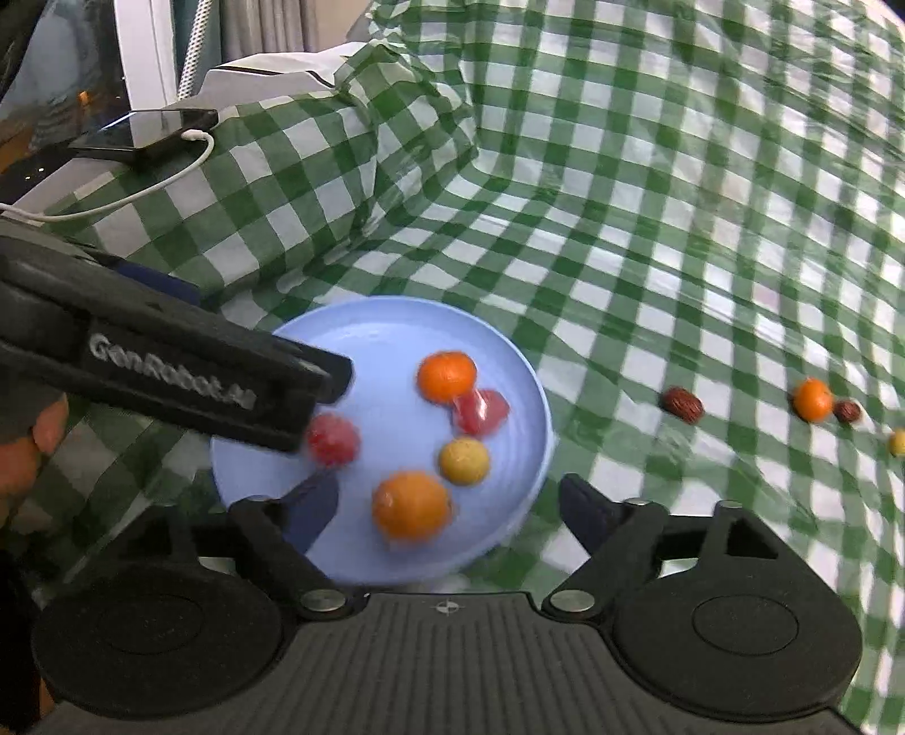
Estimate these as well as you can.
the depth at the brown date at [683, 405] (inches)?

10.5 inches.

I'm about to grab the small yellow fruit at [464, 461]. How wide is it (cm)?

2.8 centimetres.

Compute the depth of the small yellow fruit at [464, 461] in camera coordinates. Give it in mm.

223 millimetres.

